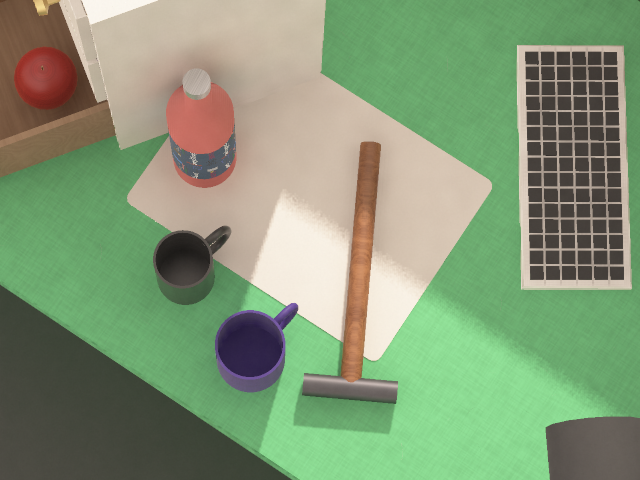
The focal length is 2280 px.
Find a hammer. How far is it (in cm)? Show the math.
Position in the image: (357, 298)
Endpoints: (349, 399), (372, 142)
Size in the image = sqrt((372 - 349)**2 + (399 - 142)**2) = 258 px
Actual size ~ 31.0 cm
Depth = focal length * actual size / size in the image = 2280 * 31.0 / 258 = 274.0 cm
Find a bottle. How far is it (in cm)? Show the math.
Position in the image: (201, 131)
Endpoints: (169, 132), (234, 123)
Size in the image = sqrt((234 - 169)**2 + (132 - 123)**2) = 66 px
Actual size ~ 7.3 cm
Depth = focal length * actual size / size in the image = 2280 * 7.3 / 66 = 252.2 cm
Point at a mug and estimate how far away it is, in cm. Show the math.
Position in the image: (252, 348)
Endpoints: (240, 390), (259, 312)
Size in the image = sqrt((259 - 240)**2 + (390 - 312)**2) = 80 px
Actual size ~ 9.6 cm
Depth = focal length * actual size / size in the image = 2280 * 9.6 / 80 = 273.6 cm
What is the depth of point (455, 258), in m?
2.713
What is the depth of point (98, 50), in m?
2.367
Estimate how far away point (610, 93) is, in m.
2.747
